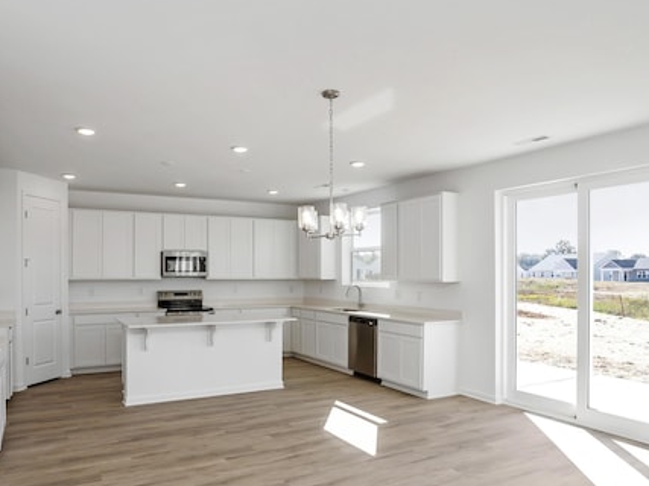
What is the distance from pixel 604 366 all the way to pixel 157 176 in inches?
205

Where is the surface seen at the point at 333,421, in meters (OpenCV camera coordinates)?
(0.07, 1.69, 4.67)

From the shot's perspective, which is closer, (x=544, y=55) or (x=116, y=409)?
(x=544, y=55)

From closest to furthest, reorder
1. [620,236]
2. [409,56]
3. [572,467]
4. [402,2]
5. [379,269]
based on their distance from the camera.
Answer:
[402,2] → [409,56] → [572,467] → [620,236] → [379,269]

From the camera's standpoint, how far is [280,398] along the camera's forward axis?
5.48 meters

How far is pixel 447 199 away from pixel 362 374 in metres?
2.51

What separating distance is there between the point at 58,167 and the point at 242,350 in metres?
3.01

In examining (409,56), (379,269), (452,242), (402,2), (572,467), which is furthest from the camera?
(379,269)

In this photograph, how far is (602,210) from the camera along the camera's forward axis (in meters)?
4.77

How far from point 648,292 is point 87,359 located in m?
6.36

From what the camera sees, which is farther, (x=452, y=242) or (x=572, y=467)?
(x=452, y=242)

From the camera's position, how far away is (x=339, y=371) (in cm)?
708

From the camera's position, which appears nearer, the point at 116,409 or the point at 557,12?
the point at 557,12

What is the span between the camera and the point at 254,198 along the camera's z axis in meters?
8.08

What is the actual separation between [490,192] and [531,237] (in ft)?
2.14

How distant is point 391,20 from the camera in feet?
8.05

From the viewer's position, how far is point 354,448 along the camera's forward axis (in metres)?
3.95

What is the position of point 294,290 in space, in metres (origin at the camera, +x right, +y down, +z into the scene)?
(-0.57, 0.87, 8.96)

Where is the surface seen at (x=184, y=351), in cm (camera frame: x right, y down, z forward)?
(-156, 121, 537)

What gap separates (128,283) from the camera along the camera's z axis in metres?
7.35

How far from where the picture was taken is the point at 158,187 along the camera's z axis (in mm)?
6929

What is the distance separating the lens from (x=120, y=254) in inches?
275

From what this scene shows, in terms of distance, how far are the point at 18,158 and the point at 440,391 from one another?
527 centimetres
